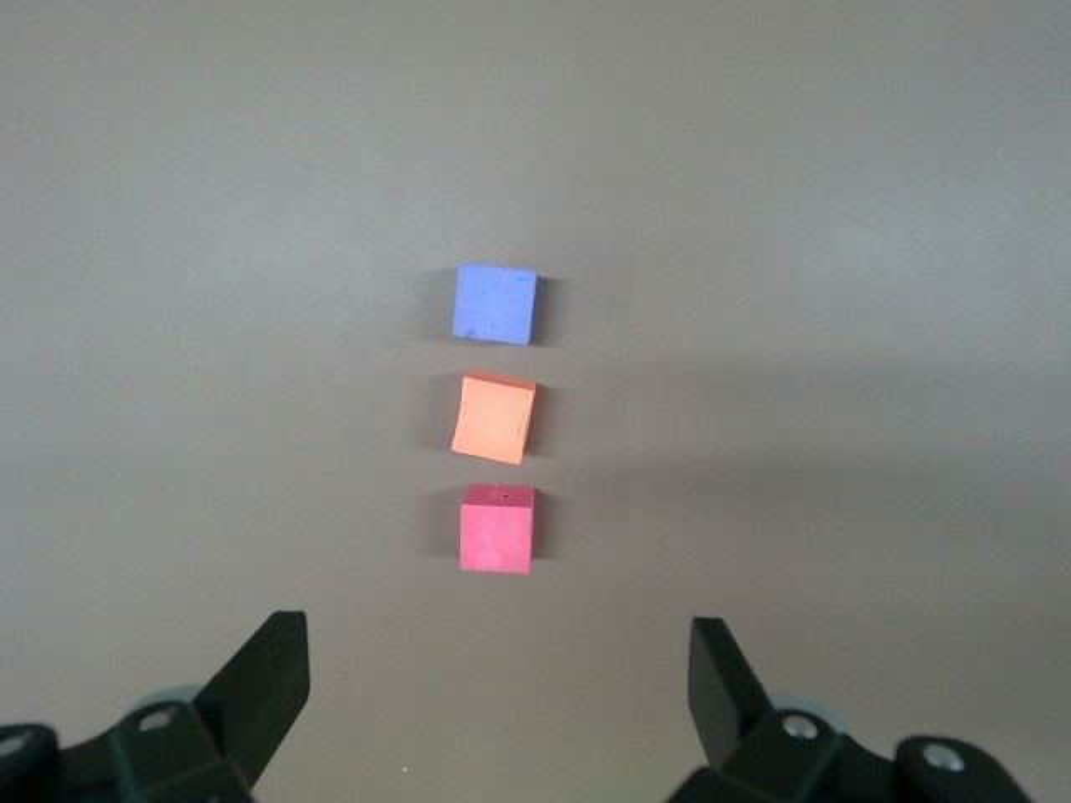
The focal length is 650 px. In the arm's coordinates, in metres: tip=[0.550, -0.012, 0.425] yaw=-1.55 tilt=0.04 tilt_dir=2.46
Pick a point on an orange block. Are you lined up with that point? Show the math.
Orange block: at (496, 402)
Spot straight below the gripper: (542, 420)
Offset right in the image ~ -0.037 m
Offset up in the image ~ 0.024 m
Image right, in the arm's axes = (cos(yaw), sin(yaw)) = (cos(-1.55), sin(-1.55)) = (0.021, -1.000)
Image up, in the arm's axes = (-sin(yaw), cos(yaw)) = (1.000, 0.021)
Move = offset right * image right + offset up * image up = -0.037 * (0.021, -1.000) + 0.024 * (1.000, 0.021) = (0.023, 0.038) m
New position = tip + move = (0.550, -0.012) + (0.023, 0.038) = (0.573, 0.026) m
Length of the move = sqrt(0.023**2 + 0.038**2) = 0.044 m
Lined up (within 0.02 m)? 0.044 >= 0.02, so no
